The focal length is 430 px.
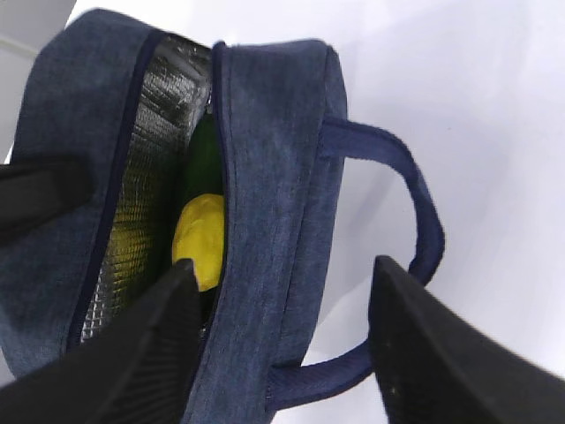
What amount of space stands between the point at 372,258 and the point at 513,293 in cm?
11.0

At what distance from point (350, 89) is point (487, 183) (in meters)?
0.16

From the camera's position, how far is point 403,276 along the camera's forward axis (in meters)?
0.11

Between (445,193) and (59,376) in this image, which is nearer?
(59,376)

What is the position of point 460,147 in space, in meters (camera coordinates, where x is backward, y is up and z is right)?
(-0.357, 0.039, 0.144)

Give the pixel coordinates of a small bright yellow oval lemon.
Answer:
[200,241]

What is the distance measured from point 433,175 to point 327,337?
0.17 m

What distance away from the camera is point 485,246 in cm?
33.2

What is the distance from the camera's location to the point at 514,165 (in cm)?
33.2

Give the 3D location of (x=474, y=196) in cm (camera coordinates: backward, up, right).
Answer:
(-34.4, -0.1, 15.0)

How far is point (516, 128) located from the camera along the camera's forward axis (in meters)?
0.34

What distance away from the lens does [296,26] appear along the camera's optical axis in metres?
0.48

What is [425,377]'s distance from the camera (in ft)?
0.27

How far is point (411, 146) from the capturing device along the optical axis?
0.38 metres

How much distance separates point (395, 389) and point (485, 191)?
27.8 cm

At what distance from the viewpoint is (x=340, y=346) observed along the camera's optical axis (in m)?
0.38

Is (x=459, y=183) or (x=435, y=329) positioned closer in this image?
(x=435, y=329)

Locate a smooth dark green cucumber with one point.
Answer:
[204,162]
